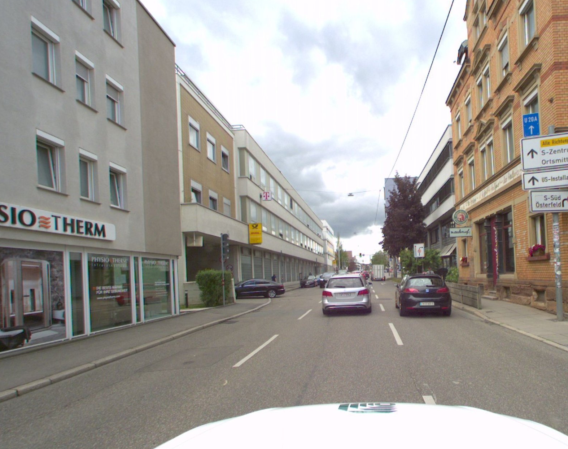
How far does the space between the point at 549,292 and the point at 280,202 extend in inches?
1400

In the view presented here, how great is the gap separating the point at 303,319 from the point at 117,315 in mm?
6438

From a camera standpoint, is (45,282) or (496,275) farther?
(496,275)

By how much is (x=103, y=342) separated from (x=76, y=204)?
12.9ft

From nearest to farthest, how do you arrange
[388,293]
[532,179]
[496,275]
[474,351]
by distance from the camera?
[474,351]
[532,179]
[496,275]
[388,293]

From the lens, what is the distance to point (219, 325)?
12700 millimetres

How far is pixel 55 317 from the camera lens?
10.4m

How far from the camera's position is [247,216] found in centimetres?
3064

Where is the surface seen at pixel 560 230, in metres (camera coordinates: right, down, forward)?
(7.78, 0.07, 8.52)

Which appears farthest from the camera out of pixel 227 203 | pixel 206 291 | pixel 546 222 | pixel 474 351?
pixel 227 203

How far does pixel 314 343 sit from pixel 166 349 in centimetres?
371

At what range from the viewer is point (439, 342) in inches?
262

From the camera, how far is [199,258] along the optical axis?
101ft

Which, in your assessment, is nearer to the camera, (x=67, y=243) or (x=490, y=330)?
(x=490, y=330)

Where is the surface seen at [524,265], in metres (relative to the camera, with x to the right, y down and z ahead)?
(8.48, 1.34, 10.81)

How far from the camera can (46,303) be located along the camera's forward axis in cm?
1023

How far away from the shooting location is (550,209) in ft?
26.7

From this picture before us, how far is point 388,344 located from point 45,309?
869 centimetres

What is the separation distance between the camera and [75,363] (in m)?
7.61

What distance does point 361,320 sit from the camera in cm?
1041

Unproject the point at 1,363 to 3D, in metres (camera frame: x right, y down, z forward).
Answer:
(-5.32, 2.73, 7.92)

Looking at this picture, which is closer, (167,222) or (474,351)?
(474,351)

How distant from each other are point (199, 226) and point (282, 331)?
13.3 metres
